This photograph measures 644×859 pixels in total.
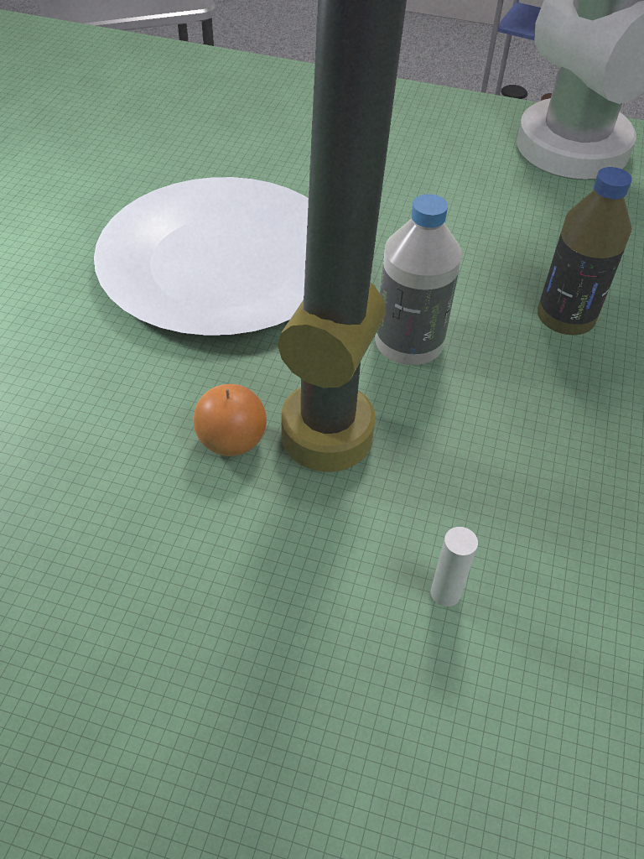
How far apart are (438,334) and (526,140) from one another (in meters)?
0.389

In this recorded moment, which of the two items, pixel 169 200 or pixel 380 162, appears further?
pixel 169 200

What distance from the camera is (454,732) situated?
1.876 feet

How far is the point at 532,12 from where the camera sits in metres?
1.926

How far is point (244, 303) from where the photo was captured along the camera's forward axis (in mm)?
843

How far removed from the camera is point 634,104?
9.116 feet

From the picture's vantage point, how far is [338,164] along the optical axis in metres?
0.496

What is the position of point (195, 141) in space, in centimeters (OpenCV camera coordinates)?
(-16.0, -36.6, 104.0)

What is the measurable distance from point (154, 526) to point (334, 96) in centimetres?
37.0

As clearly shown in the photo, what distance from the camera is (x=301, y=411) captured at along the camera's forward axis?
0.703 meters

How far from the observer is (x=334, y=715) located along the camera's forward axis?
1.894 feet

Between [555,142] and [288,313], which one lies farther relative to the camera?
[555,142]

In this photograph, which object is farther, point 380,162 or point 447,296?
point 447,296

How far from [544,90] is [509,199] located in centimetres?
212.1

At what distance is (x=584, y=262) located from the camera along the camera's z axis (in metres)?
0.763

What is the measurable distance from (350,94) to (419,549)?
35.8cm

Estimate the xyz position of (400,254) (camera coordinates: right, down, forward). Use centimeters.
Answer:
(6.9, -15.3, 71.6)
